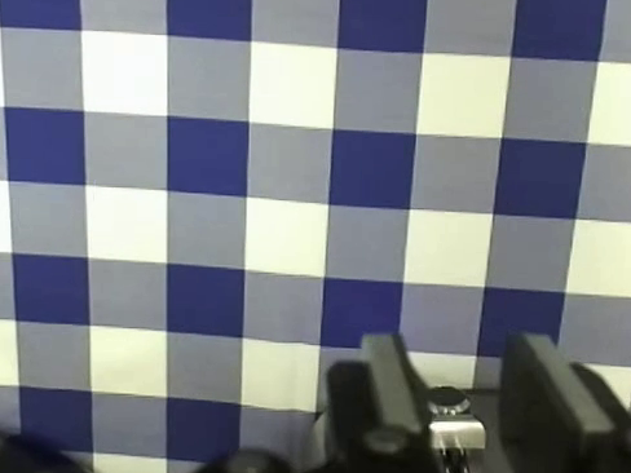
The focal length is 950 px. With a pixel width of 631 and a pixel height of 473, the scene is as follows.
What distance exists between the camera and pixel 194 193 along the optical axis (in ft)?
1.68

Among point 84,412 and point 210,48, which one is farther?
point 84,412

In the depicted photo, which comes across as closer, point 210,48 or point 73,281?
point 210,48

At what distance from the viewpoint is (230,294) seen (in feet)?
1.73

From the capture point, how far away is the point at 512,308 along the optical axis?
0.52m

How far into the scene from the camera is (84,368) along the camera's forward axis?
0.55m

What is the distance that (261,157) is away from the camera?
0.51 meters

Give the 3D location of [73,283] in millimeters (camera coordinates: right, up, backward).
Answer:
(-138, -27, -532)

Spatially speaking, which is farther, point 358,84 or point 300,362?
point 300,362

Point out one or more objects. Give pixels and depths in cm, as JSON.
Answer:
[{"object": "metal lever", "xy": [458, 434], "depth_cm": 46.8}]

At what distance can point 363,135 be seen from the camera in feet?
1.64

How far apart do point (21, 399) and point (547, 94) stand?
343mm

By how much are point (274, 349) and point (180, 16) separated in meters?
0.19

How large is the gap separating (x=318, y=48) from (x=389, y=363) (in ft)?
1.16

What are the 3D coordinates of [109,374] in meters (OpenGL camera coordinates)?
(-0.121, -0.081, -0.546)

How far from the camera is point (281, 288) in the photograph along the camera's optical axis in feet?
1.73

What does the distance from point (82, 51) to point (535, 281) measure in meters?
0.27

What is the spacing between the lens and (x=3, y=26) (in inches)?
19.39
